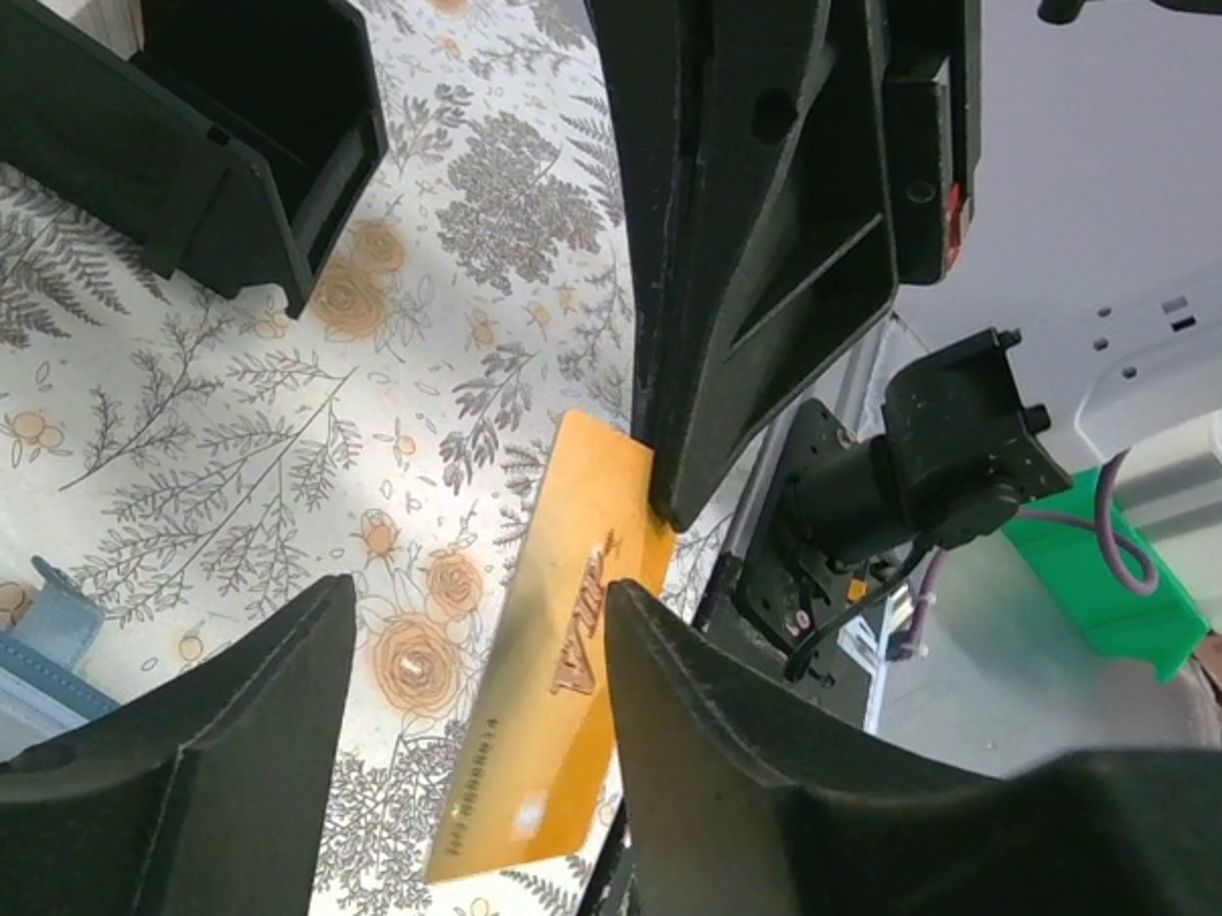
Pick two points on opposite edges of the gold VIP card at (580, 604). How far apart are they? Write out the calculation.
Physical size: about 8.3 cm
Edge pixels: (502, 866), (630, 438)
Size in the image = sqrt((630 - 502)^2 + (866 - 438)^2) = 447 px
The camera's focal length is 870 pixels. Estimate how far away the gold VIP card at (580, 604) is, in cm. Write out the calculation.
Depth = focal length * physical size / size in the image = 870 * 8.3 / 447 = 16.2 cm
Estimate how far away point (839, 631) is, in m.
0.500
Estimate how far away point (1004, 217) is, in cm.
66.1
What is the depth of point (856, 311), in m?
0.196
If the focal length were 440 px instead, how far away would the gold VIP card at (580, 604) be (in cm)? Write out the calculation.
Depth = focal length * physical size / size in the image = 440 * 8.3 / 447 = 8.2 cm
